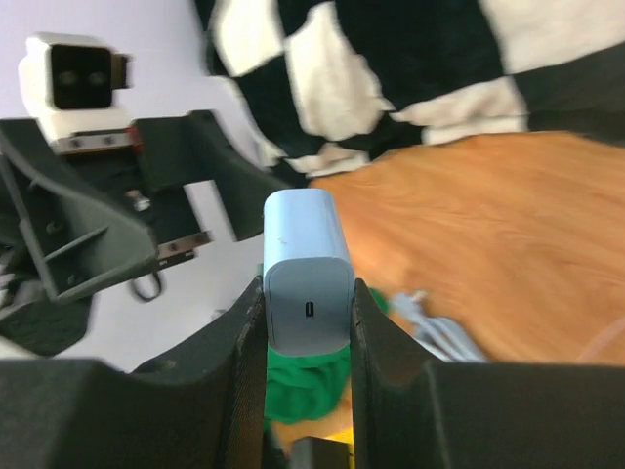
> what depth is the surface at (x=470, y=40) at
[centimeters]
36.6 cm
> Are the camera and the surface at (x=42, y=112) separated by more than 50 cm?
nope
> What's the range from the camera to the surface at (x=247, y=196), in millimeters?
279 mm
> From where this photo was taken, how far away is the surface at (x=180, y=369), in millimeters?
72 mm
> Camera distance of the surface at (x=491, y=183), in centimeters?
45.5 cm
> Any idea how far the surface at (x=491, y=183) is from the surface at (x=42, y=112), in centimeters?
41.3 cm
